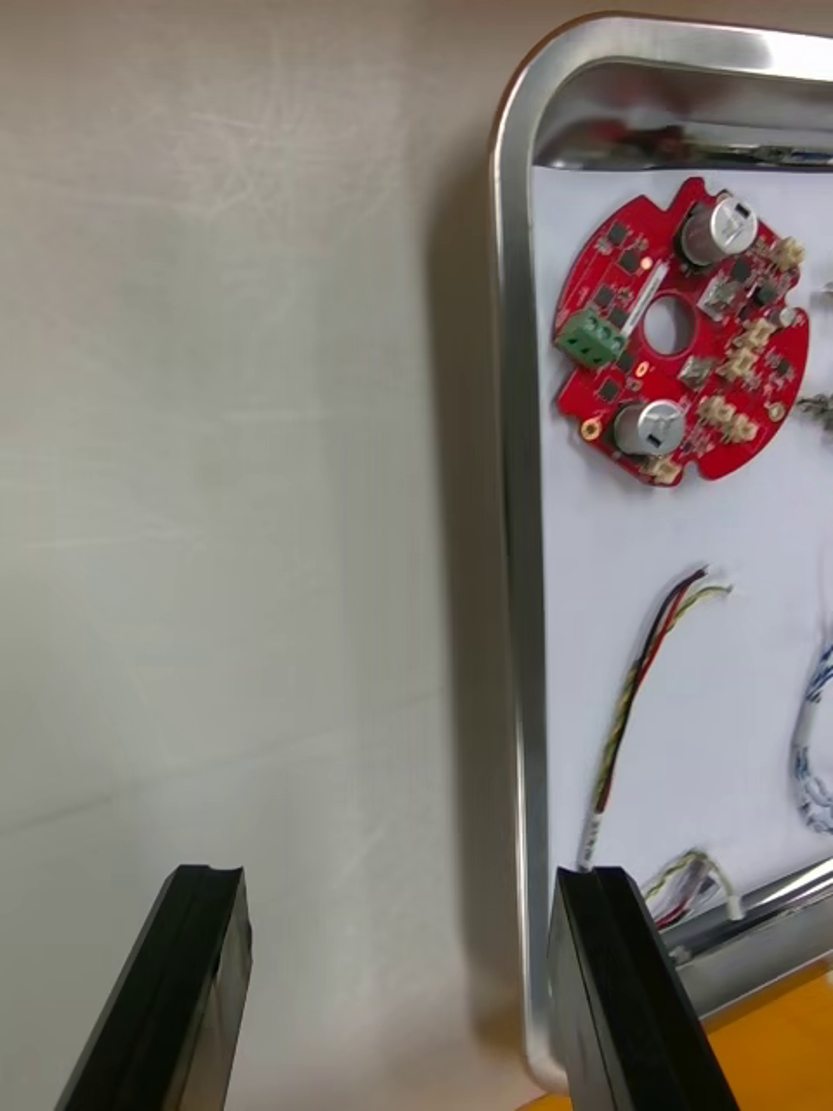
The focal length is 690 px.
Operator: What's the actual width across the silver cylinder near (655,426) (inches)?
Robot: 0.8
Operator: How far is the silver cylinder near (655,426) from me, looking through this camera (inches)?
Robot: 7.8
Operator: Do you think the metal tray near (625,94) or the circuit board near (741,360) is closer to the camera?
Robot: metal tray
